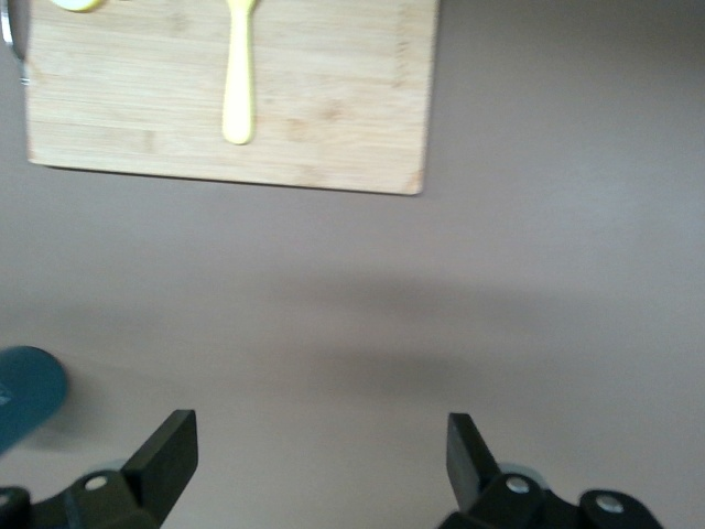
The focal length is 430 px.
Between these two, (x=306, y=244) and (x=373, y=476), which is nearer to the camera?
(x=306, y=244)

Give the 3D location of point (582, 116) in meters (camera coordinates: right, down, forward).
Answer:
(0.211, -0.140, 0.394)

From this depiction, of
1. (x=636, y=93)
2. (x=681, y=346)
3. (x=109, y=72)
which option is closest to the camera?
(x=109, y=72)

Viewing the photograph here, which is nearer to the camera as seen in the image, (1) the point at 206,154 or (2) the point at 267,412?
(1) the point at 206,154

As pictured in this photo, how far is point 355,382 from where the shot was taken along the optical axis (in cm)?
41.8

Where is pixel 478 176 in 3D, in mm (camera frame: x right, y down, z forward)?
(115, -83, 396)

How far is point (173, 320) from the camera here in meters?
0.396

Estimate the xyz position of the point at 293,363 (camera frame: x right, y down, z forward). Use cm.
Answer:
(-5.9, 9.3, 41.1)

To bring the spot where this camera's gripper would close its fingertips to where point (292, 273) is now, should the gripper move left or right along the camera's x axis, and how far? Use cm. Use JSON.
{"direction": "left", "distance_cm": 4.8}

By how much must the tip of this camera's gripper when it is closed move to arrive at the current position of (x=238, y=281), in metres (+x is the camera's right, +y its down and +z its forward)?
(-0.097, -0.046, 0.232)

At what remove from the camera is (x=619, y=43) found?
0.386 meters

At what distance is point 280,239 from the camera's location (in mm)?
392

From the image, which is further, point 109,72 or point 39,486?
point 39,486

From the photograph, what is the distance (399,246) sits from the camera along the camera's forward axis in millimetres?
401

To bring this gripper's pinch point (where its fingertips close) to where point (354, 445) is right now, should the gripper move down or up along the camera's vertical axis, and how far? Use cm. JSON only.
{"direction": "down", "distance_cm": 12.1}

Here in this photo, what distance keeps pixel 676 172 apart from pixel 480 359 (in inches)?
10.29

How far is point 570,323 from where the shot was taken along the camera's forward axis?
42.3 centimetres

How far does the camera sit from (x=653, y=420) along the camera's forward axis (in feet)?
1.459

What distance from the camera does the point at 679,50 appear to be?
0.390 m

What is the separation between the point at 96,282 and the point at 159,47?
213 mm

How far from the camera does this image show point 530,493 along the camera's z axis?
0.100 metres

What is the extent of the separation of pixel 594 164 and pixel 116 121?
17.00 inches

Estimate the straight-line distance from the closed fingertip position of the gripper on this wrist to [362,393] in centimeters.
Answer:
26.5

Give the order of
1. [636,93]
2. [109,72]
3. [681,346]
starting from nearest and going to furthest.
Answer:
[109,72] < [636,93] < [681,346]

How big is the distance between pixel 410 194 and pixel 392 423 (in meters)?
0.227

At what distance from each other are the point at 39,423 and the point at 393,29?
450mm

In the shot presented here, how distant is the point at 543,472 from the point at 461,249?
0.256 m
